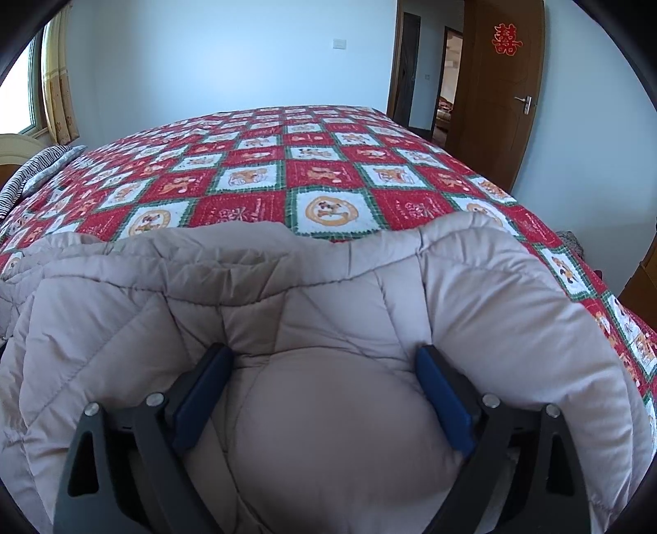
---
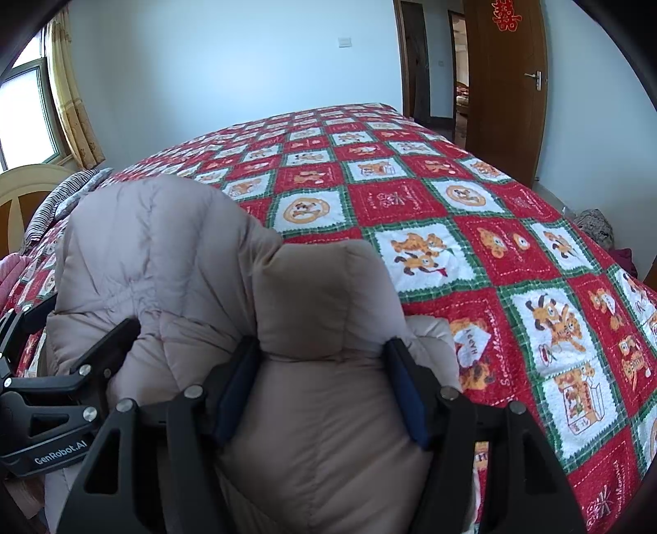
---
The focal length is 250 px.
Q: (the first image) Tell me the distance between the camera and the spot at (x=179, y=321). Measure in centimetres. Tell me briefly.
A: Around 10.5 centimeters.
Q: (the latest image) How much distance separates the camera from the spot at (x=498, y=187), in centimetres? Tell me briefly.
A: Looks like 27.5 centimeters.
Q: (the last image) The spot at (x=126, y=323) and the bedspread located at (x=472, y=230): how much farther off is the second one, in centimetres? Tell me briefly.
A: The gap is 10.6 centimeters.
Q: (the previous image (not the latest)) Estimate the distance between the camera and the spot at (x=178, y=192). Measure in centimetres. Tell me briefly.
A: Depth: 26.6 centimeters.
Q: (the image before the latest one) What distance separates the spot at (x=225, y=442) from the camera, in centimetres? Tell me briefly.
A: About 7.6 centimeters.
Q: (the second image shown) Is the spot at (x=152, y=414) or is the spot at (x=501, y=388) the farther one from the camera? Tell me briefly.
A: The spot at (x=501, y=388), I'd say.
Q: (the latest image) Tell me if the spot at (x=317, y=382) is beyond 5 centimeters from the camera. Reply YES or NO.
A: YES
